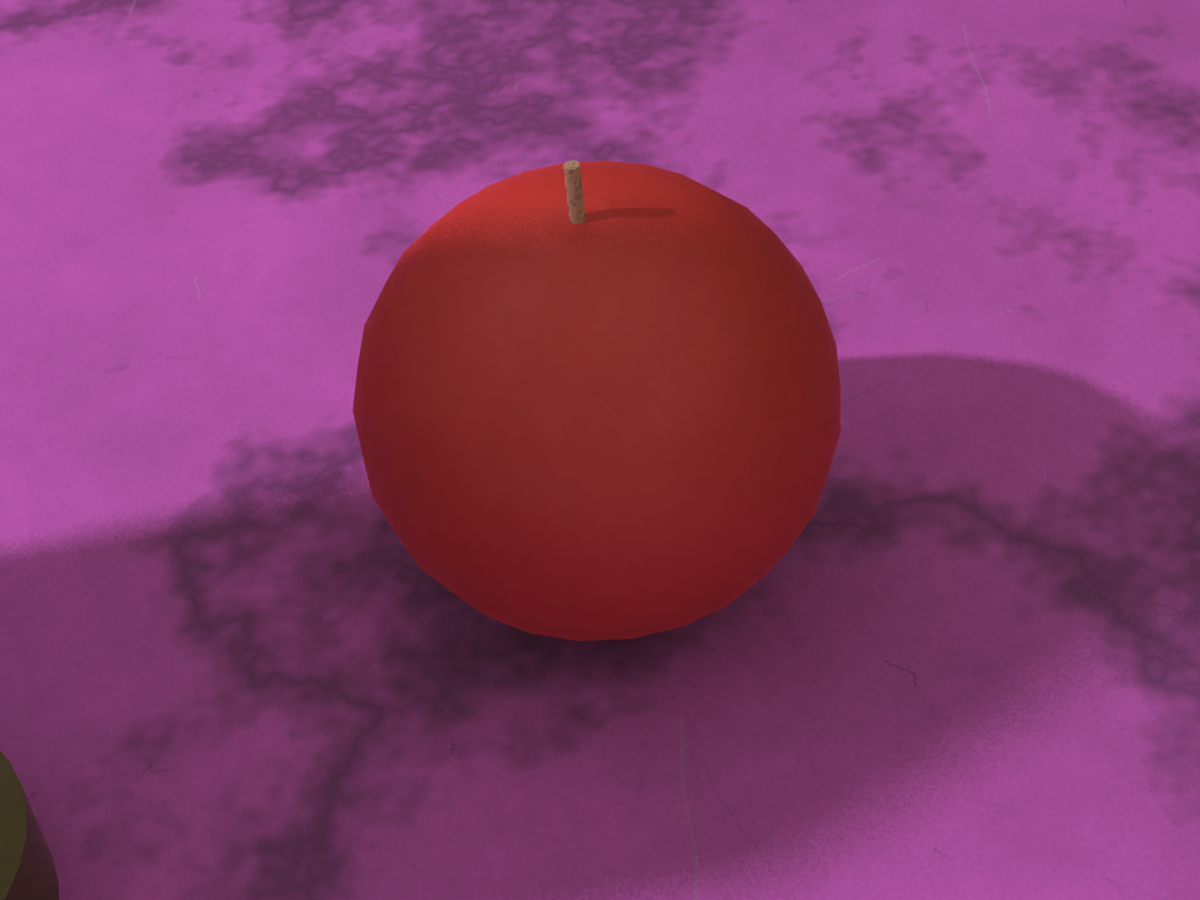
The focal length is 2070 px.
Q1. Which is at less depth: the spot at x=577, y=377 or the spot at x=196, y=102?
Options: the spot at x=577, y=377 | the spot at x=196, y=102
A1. the spot at x=577, y=377

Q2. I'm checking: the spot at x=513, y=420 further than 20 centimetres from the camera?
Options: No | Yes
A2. Yes

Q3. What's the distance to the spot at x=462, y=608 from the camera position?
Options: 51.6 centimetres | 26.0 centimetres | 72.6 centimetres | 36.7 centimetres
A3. 36.7 centimetres

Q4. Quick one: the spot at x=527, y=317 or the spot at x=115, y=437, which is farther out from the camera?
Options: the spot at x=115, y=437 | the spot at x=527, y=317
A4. the spot at x=115, y=437

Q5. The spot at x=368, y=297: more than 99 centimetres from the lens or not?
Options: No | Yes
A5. No

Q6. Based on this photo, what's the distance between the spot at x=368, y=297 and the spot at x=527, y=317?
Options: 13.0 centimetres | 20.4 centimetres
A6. 13.0 centimetres

